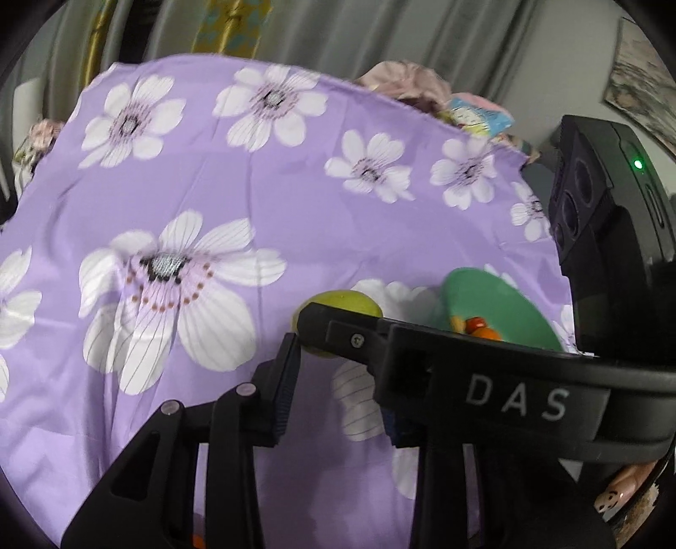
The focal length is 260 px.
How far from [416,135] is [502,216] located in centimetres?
36.1

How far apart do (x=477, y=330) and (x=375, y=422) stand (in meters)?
0.181

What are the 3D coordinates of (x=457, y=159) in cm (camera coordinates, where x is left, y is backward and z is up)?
(-33.6, -62.7, 33.1)

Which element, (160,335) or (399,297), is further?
(399,297)

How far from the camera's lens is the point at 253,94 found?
0.434 meters

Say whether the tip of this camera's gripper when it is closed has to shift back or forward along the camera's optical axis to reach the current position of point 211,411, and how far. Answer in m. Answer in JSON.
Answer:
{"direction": "back", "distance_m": 0.065}

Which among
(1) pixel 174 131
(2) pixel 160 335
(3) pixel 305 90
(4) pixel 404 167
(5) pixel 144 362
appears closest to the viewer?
(5) pixel 144 362

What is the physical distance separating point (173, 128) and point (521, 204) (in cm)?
96.4

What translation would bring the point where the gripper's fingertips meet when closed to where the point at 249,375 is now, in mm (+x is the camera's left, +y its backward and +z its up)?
(73, -62, -47)

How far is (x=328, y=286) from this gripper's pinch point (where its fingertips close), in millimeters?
140

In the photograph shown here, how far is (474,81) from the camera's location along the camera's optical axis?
96.5 centimetres

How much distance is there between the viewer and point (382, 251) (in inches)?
14.84

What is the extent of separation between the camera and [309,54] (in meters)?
0.720

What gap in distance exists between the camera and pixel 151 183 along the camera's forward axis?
32.2 cm

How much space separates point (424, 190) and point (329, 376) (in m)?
0.610

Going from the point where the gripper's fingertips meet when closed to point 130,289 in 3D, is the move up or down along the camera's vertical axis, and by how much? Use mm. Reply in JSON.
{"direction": "up", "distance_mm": 23}

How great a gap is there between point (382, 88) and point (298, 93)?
0.215 meters

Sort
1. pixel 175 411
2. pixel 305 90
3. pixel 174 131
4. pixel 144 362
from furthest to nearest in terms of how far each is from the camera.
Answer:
1. pixel 305 90
2. pixel 174 131
3. pixel 144 362
4. pixel 175 411

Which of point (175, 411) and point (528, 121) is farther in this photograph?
point (528, 121)

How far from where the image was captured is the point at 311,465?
0.152 m

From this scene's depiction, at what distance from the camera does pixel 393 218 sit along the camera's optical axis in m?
0.472

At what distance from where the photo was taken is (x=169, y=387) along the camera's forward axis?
0.157 m

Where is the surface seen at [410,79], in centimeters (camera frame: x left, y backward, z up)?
(-19.3, -53.0, 52.9)

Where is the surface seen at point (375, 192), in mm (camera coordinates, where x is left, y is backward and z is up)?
(-79, -538, 182)

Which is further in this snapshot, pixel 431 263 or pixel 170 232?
pixel 431 263

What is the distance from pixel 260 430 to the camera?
6.5 cm

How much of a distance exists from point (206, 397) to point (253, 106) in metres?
0.538
